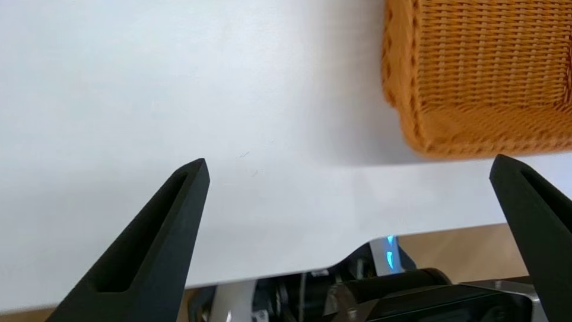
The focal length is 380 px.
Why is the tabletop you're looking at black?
The tabletop isn't black; it is white.
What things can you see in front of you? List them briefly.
A basket, a white table, gripper fingers and some dark equipment.
Looking at this photo, what's the depth of the spot at column 107, row 225?
315 millimetres
Which is farther from the spot the photo was taken from, the orange-tan basket @ column 524, row 57 or the spot at column 135, row 48?
The orange-tan basket @ column 524, row 57
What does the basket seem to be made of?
It seems to be made of woven wicker or a similar woven material.
How much farther into the scene does the spot at column 400, row 195 lie than the spot at column 118, row 199?
67 millimetres
